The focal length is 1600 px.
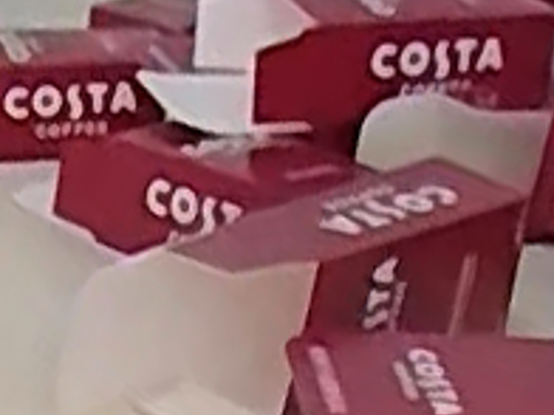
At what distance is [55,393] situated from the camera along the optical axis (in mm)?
467

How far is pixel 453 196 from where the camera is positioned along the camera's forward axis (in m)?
0.518

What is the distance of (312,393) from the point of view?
0.434 metres

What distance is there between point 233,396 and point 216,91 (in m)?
0.183

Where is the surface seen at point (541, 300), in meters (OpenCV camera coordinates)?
(0.099, 0.035, 0.618)

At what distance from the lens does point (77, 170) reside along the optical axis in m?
0.618

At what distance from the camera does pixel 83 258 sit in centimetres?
58.8

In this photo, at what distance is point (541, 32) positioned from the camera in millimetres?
672

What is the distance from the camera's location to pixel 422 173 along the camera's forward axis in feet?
1.738

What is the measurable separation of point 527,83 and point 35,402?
0.280 metres

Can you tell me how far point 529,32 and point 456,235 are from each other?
0.176m

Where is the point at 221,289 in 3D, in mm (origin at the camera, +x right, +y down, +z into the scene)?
(-16, 23, 459)

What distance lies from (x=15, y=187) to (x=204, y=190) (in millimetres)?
109

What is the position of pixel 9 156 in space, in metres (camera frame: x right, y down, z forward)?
(-0.113, -0.022, 0.671)

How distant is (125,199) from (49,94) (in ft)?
0.313

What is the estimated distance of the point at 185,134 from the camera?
609 mm

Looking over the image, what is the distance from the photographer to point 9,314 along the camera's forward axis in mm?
537

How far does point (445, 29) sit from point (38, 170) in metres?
0.169
